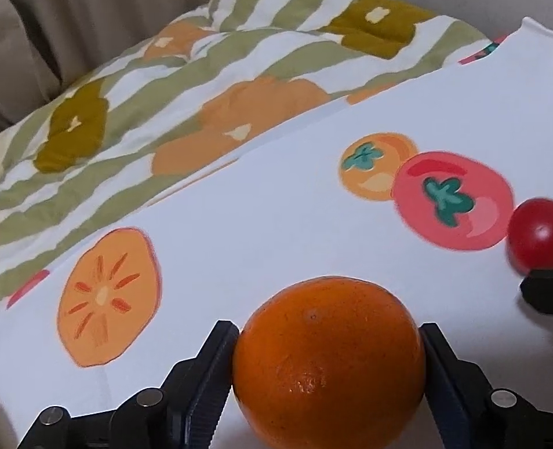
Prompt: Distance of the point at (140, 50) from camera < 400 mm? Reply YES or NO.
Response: NO

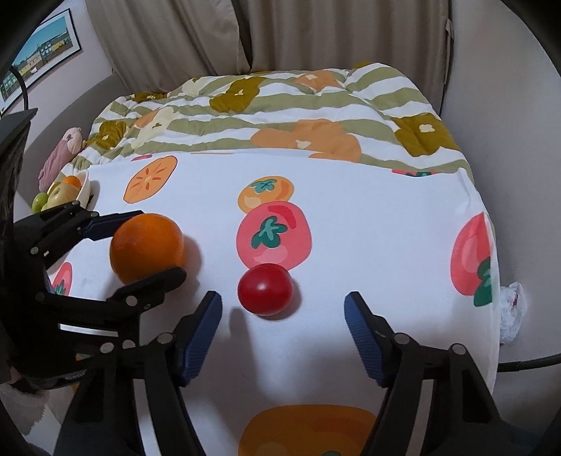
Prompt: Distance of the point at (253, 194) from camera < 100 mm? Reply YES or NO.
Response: NO

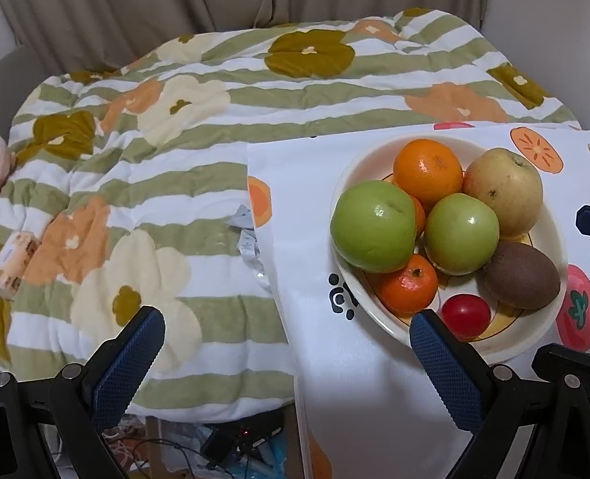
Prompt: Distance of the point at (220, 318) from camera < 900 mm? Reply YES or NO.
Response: YES

